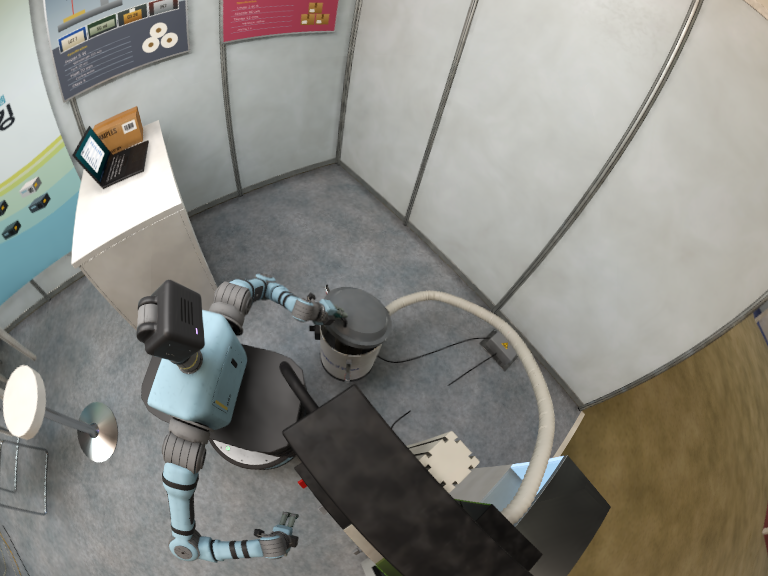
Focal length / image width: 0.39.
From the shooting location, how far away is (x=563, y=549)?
0.567m

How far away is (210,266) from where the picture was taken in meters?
1.834

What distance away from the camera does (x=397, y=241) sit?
2260mm

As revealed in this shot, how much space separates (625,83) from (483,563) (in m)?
1.601

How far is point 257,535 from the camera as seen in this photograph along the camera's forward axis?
0.599 metres

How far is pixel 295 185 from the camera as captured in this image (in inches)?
96.50

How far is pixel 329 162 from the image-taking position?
2.674 meters

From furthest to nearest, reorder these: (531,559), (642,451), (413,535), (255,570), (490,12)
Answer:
(642,451) > (490,12) > (255,570) > (531,559) > (413,535)

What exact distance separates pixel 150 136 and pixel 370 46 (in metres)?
1.591

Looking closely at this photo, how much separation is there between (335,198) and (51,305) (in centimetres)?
271.0

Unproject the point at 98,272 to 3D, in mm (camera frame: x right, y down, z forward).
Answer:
(-1069, -58, 745)

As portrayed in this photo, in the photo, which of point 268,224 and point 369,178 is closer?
point 268,224

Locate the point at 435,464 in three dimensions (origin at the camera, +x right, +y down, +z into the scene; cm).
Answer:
(8.5, 29.2, 42.6)

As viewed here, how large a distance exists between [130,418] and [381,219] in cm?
230.0

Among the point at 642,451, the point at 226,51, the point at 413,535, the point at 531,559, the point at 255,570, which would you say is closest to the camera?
the point at 413,535

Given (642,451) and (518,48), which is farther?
(642,451)

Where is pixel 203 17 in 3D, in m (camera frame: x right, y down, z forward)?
(-1.062, -1.592, 0.987)

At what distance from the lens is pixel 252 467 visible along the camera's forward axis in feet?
3.398

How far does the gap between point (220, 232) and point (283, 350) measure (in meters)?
1.110

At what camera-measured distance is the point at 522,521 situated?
63.2 centimetres

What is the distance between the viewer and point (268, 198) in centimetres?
230.4

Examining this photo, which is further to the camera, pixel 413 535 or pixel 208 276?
pixel 208 276

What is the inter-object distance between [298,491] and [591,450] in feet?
6.304
